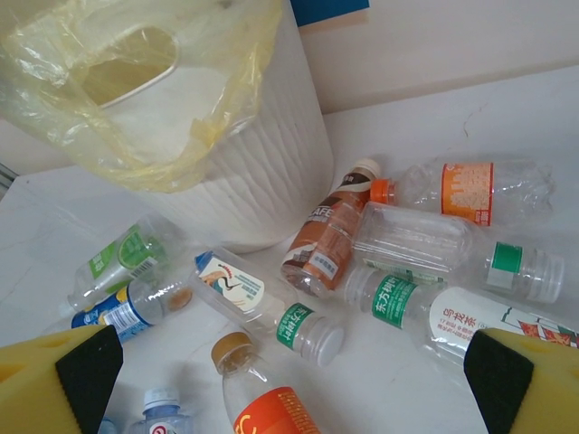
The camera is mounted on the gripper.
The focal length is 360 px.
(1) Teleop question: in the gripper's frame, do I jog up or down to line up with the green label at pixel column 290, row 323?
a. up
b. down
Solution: b. down
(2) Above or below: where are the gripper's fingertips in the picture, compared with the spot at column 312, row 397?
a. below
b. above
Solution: b. above
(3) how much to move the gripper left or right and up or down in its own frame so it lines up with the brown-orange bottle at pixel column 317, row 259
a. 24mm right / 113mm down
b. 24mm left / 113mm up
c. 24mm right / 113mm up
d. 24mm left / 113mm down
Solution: a. 24mm right / 113mm down
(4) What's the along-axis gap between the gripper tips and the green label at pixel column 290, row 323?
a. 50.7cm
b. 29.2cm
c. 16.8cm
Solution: c. 16.8cm
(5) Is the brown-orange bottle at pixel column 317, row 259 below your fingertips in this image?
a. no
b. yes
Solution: a. no
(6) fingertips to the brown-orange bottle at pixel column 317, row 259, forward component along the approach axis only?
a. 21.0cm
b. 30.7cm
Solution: a. 21.0cm
